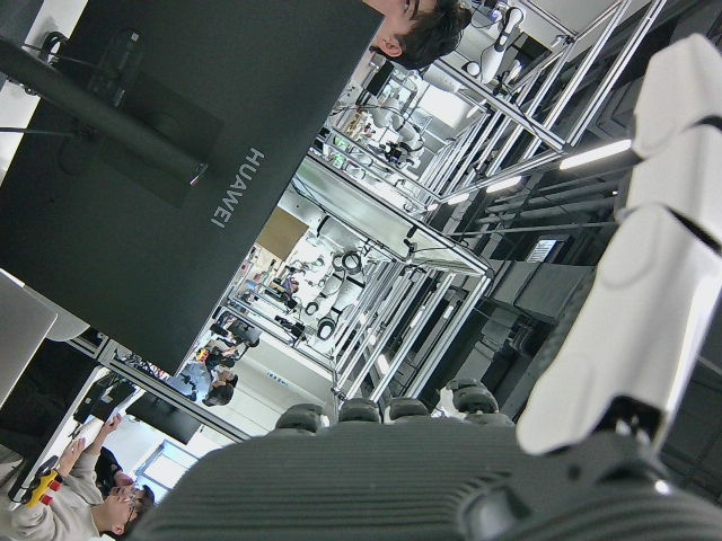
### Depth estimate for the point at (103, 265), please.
Somewhere near 0.679m.

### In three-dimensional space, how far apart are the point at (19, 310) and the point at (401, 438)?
Just about 0.839m.

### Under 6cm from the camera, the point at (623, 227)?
no

